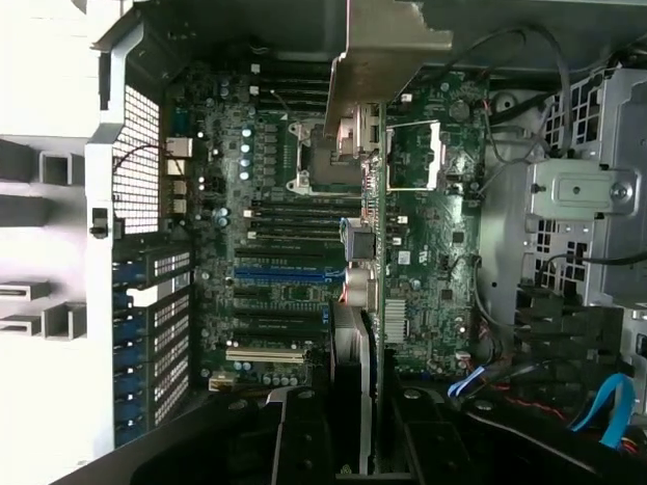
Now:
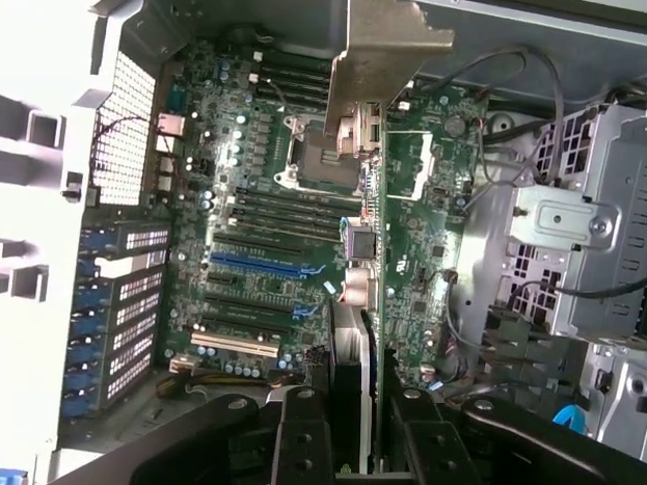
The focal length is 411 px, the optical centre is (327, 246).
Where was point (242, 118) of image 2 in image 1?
[247, 132]
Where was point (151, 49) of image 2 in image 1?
[152, 76]
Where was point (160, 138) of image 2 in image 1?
[171, 162]
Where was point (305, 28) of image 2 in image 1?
[300, 34]
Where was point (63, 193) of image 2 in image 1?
[91, 230]
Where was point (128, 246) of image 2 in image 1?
[156, 273]
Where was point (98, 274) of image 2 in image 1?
[131, 305]
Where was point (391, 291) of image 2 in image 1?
[416, 283]
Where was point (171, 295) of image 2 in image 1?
[200, 315]
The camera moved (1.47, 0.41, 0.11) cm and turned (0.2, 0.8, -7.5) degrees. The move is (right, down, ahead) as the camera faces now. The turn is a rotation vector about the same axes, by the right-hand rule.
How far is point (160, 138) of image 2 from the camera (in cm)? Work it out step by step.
In image 1: (171, 162)
Lens distortion: small
Without the rotation = (171, 162) rotated by (-0.2, -0.8, 7.5) degrees = (177, 143)
Shift in x = 177 - 160 = 17 px
Pixels from centre = 177 - 327 = -150 px
Depth = (focal length * move right - pixels from centre * move ahead) / shift = (411 * 1.47 - (-150) * 0.11) / 17 = (604.17 - (-16.5)) / 17 = 620.67 / 17 = 36.5 cm
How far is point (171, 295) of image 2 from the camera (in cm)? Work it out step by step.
In image 1: (200, 315)
Lens distortion: small
Without the rotation = (200, 315) rotated by (-0.2, -0.8, 7.5) degrees = (186, 299)
Shift in x = 186 - 171 = 15 px
Pixels from centre = 186 - 327 = -141 px
Depth = (focal length * move right - pixels from centre * move ahead) / shift = (411 * 1.47 - (-141) * 0.11) / 15 = (604.17 - (-15.51)) / 15 = 619.68 / 15 = 41.3 cm
